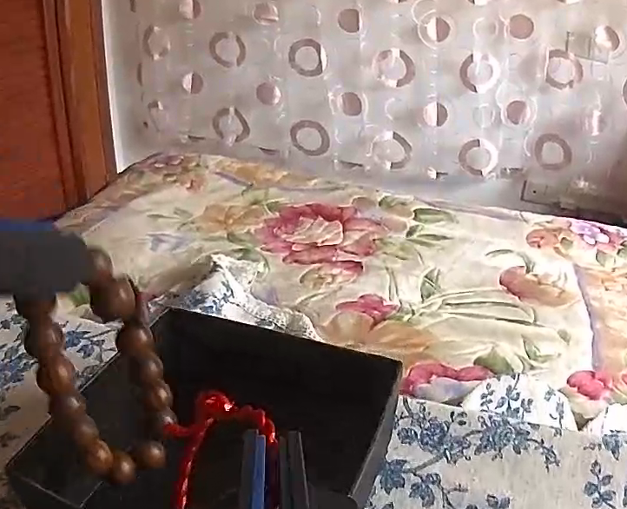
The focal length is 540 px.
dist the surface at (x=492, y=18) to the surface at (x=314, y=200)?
1.05 m
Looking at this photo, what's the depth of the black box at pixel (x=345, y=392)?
0.25 m
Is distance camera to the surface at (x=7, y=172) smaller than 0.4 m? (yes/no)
no
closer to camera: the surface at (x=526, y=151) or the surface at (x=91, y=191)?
the surface at (x=91, y=191)
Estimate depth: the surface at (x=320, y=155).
2.12 m
